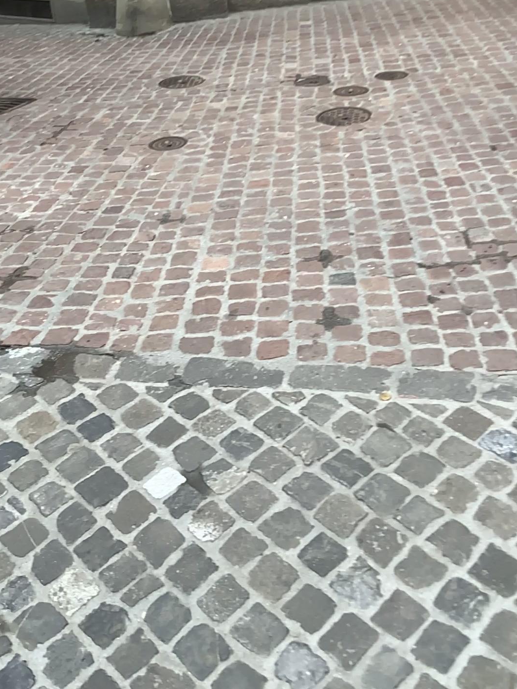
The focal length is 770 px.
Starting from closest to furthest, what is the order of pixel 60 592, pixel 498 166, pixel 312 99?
pixel 60 592, pixel 498 166, pixel 312 99

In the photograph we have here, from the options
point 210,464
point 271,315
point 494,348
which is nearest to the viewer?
point 210,464

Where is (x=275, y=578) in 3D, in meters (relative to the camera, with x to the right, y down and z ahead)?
(0.04, 0.49, 1.65)

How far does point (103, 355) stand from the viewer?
2353mm

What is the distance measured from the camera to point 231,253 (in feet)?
9.27

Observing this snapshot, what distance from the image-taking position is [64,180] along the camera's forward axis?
3649 mm

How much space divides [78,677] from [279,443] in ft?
2.27

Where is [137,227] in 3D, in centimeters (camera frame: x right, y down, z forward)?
(-49, -47, 309)

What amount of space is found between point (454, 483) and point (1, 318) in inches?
62.1

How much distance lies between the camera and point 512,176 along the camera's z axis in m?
3.14

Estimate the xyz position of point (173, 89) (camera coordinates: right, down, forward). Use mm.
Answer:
(-540, -1615, 4838)

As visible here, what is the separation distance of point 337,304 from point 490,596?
3.67 ft

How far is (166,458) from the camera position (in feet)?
6.45

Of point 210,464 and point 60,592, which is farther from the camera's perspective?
point 210,464

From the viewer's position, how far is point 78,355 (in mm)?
2368

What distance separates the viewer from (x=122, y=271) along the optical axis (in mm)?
2784

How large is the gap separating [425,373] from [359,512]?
0.52 meters

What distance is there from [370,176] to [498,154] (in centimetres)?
59

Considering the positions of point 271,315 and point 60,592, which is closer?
point 60,592

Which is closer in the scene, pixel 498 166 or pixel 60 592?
pixel 60 592

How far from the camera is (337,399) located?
2.06 m

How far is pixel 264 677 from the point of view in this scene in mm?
1486

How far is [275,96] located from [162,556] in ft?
10.9
